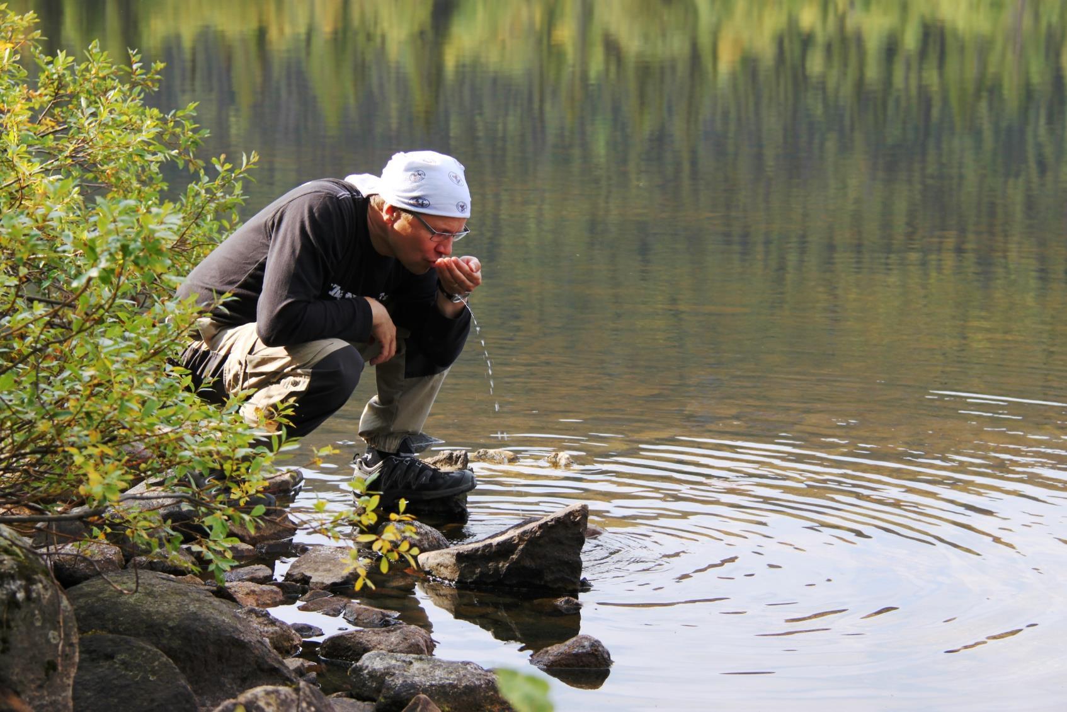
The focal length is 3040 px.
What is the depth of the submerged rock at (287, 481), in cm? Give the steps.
Endpoints: (266, 488), (304, 478)
Actual size ≈ 17.3 cm
Size in pixels = sqrt((304 - 266)^2 + (488 - 478)^2) = 39 px
Depth = focal length * actual size / size in pixels = 3040 * 17.3 / 39 = 1348.5 cm
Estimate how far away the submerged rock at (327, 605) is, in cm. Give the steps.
Endpoints: (298, 608), (351, 601)
Actual size ≈ 18.6 cm
Size in pixels = sqrt((351 - 298)^2 + (608 - 601)^2) = 53 px
Depth = focal length * actual size / size in pixels = 3040 * 18.6 / 53 = 1066.9 cm
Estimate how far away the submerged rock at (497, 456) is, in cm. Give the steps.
Endpoints: (470, 456), (518, 457)
Actual size ≈ 24.1 cm
Size in pixels = sqrt((518 - 470)^2 + (457 - 456)^2) = 48 px
Depth = focal length * actual size / size in pixels = 3040 * 24.1 / 48 = 1526.3 cm
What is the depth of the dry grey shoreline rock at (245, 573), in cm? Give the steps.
Endpoints: (224, 574), (273, 574)
Actual size ≈ 17.9 cm
Size in pixels = 273 - 224 = 49 px
Depth = focal length * actual size / size in pixels = 3040 * 17.9 / 49 = 1110.5 cm
